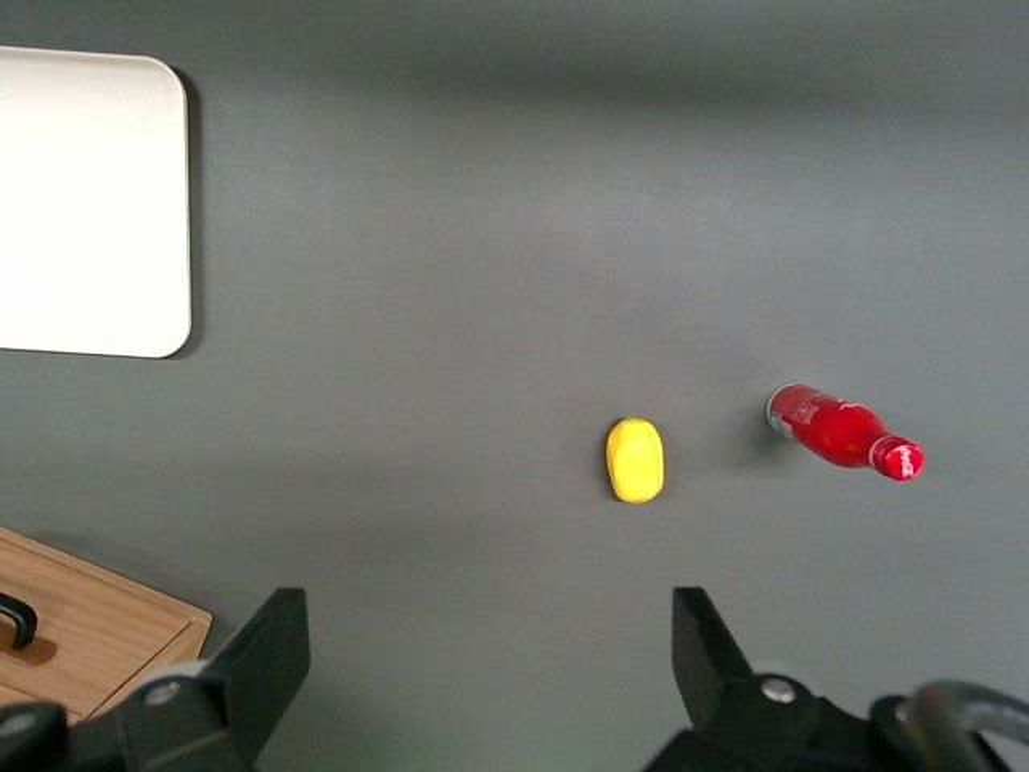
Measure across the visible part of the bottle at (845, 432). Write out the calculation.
Actual size: about 5.2 cm
Opposite edges: (834, 464), (856, 403)
Apparent size = sqrt((856 - 834)^2 + (464 - 403)^2) = 65 px
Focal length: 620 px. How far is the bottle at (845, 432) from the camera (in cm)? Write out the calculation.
Depth = focal length * actual size / apparent size = 620 * 5.2 / 65 = 49.6 cm
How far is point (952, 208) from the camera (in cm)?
56.1
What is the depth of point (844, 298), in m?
0.574
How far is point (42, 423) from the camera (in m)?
0.593
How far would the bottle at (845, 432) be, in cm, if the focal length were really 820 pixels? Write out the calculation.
Depth = focal length * actual size / apparent size = 820 * 5.2 / 65 = 65.6 cm
